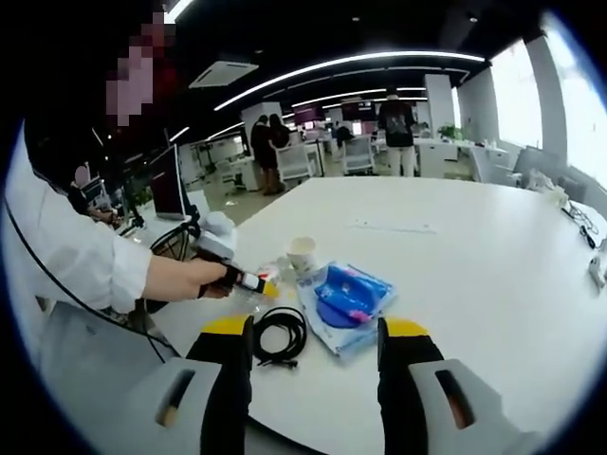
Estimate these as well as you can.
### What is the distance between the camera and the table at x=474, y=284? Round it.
About 31 centimeters

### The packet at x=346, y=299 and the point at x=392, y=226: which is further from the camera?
The point at x=392, y=226

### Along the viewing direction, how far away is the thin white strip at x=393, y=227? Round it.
About 59 centimeters

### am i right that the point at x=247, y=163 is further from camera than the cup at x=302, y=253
Yes

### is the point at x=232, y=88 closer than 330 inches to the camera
Yes

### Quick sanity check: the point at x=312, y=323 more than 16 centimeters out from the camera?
Yes

